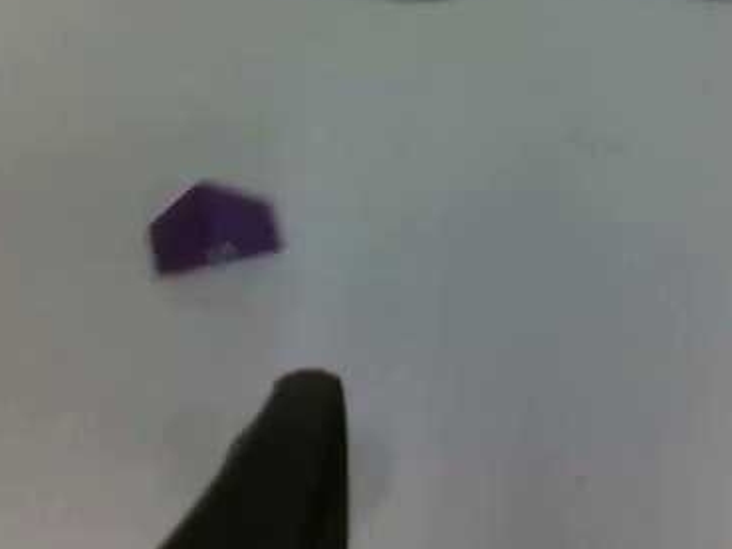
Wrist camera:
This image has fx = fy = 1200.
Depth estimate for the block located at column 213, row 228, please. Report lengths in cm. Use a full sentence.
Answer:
The z-distance from the camera to the block located at column 213, row 228 is 54.9 cm.
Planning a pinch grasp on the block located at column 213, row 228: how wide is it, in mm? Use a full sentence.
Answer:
Measured across, the block located at column 213, row 228 comes to 40 mm.
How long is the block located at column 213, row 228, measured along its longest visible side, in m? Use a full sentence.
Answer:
Physically, the block located at column 213, row 228 is about 0.060 m in length.
